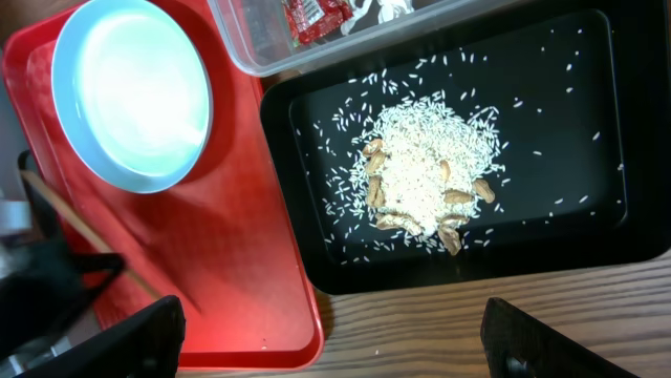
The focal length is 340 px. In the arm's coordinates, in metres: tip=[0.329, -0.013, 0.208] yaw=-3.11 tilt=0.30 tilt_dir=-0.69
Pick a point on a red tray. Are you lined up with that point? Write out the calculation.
Red tray: pixel (201, 235)
Going straight down, the gripper lands at: (389, 174)
Offset right in the picture: about -0.199 m
Offset up in the picture: about -0.080 m
Picture right, in the arm's axes = (cos(yaw), sin(yaw)) = (cos(-3.11), sin(-3.11)) = (-1.000, -0.032)
Picture up, in the arm's axes = (-sin(yaw), cos(yaw)) = (0.032, -1.000)
Move = offset right * picture right + offset up * picture up = -0.199 * (-1.000, -0.032) + (-0.080) * (0.032, -1.000) = (0.196, 0.086) m
Goal = tip + move = (0.329, -0.013) + (0.196, 0.086) = (0.525, 0.073) m
Length of the move = sqrt(0.196^2 + 0.086^2) = 0.214 m
Lined up (within 0.02 m)? 0.214 >= 0.02, so no
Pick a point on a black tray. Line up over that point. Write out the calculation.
Black tray: pixel (577, 239)
Going straight down, the gripper lands at: (389, 174)
Offset right in the picture: about 0.153 m
Offset up in the picture: about -0.046 m
Picture right, in the arm's axes = (cos(yaw), sin(yaw)) = (cos(-3.11), sin(-3.11)) = (-1.000, -0.032)
Picture up, in the arm's axes = (-sin(yaw), cos(yaw)) = (0.032, -1.000)
Move = offset right * picture right + offset up * picture up = 0.153 * (-1.000, -0.032) + (-0.046) * (0.032, -1.000) = (-0.154, 0.041) m
Goal = tip + move = (0.329, -0.013) + (-0.154, 0.041) = (0.175, 0.028) m
Length of the move = sqrt((-0.154)^2 + 0.041^2) = 0.159 m
Lined up before moving (within 0.02 m)? 0.159 >= 0.02, so no
